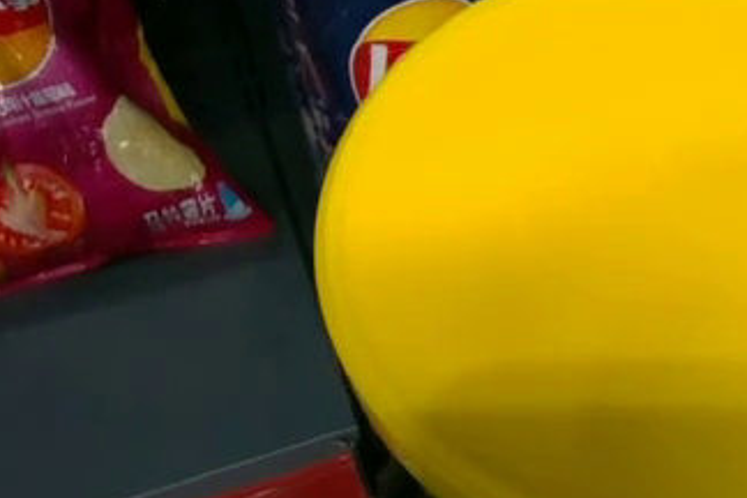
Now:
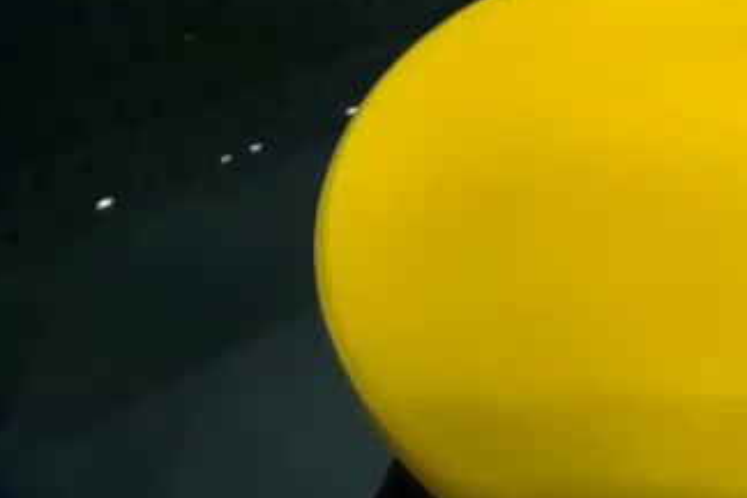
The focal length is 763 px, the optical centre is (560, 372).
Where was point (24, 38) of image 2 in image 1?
out of view
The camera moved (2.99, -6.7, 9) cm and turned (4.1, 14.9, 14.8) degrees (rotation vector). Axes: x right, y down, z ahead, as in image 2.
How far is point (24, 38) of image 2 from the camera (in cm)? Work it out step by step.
Match in image 1: out of view, so can't triangulate
Depth by eye: about 38.1 cm
